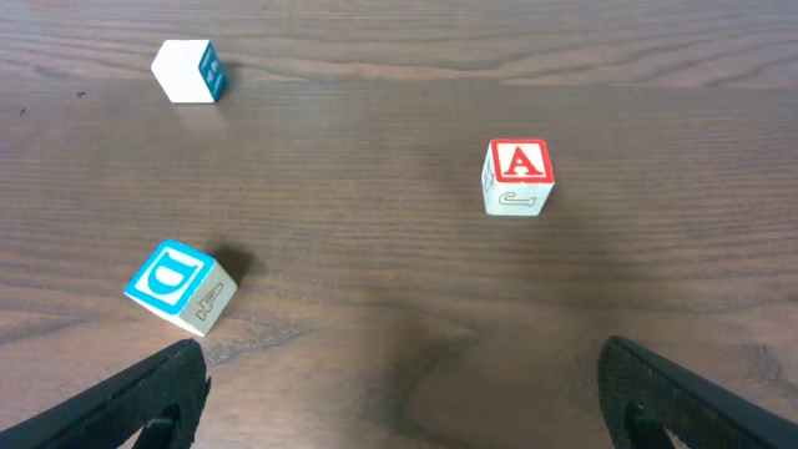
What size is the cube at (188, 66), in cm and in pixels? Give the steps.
Actual size: about 4.0 cm
Edge pixels: (188, 40), (188, 102)
Apparent size = 102 - 40 = 62 px
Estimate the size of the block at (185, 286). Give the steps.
Actual size: about 4.0 cm
Edge pixels: (146, 262), (222, 310)
Apparent size = sqrt((222 - 146)^2 + (310 - 262)^2) = 90 px
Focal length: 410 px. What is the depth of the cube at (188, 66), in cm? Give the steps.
Distance = focal length * actual size / apparent size = 410 * 4.0 / 62 = 26.5 cm
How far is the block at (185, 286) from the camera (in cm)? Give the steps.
Distance = focal length * actual size / apparent size = 410 * 4.0 / 90 = 18.2 cm
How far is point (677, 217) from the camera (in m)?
0.223
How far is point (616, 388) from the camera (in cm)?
8.7
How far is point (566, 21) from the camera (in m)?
0.319
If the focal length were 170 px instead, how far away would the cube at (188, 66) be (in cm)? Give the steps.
Distance = focal length * actual size / apparent size = 170 * 4.0 / 62 = 11.0 cm
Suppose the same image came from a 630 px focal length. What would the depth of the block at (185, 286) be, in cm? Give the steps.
Distance = focal length * actual size / apparent size = 630 * 4.0 / 90 = 28.0 cm
